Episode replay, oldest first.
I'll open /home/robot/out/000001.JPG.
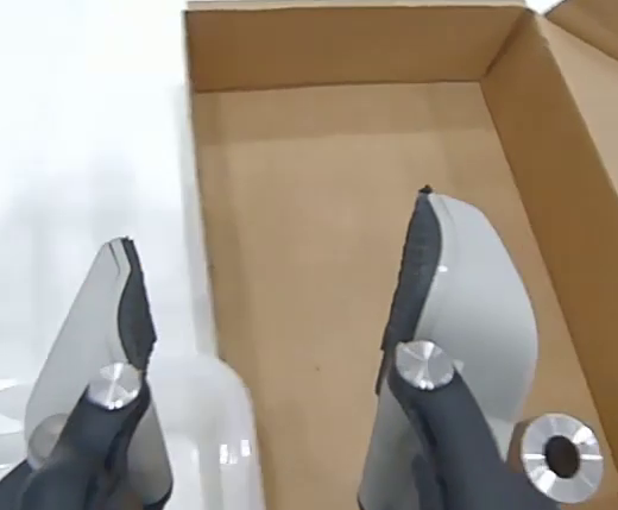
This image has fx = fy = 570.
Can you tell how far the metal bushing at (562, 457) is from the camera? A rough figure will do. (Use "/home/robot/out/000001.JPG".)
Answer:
About 26 centimeters
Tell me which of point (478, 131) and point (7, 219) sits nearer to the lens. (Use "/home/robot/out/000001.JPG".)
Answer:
Point (7, 219)
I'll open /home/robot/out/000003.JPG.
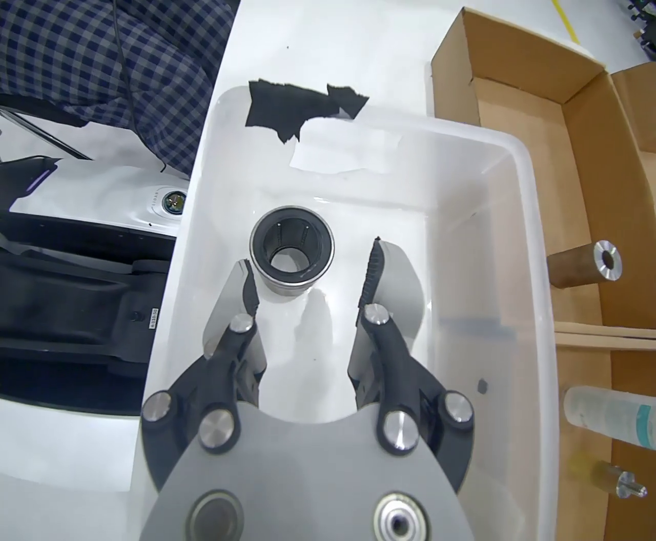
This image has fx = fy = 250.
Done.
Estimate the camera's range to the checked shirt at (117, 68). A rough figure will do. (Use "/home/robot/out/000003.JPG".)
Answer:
About 33 centimeters
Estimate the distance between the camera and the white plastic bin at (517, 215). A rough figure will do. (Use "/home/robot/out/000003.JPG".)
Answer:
About 15 centimeters
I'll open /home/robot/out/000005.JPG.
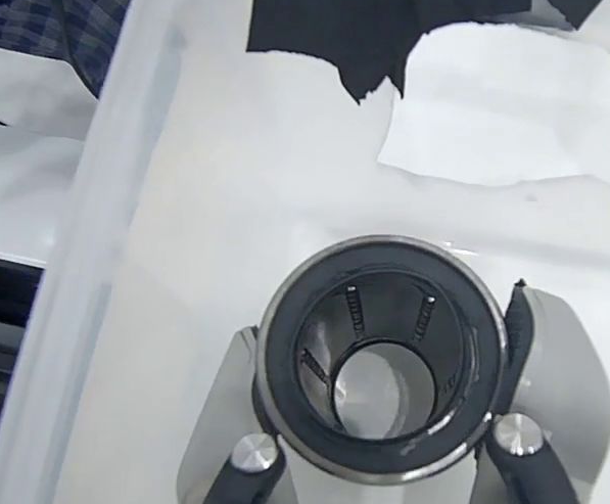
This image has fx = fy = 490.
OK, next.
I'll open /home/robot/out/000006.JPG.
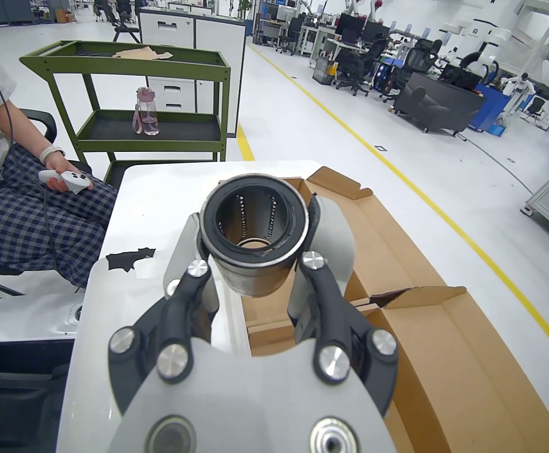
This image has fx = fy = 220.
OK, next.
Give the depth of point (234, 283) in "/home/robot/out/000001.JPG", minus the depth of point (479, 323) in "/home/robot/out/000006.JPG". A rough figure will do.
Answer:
-10 centimeters
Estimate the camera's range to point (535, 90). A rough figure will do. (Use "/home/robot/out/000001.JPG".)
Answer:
About 35 centimeters
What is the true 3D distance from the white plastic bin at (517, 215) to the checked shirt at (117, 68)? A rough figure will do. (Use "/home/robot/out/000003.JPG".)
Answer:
About 52 centimeters
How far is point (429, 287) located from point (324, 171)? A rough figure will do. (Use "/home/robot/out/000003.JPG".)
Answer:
About 14 centimeters
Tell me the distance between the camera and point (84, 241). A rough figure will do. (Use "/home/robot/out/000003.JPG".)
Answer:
About 48 centimeters
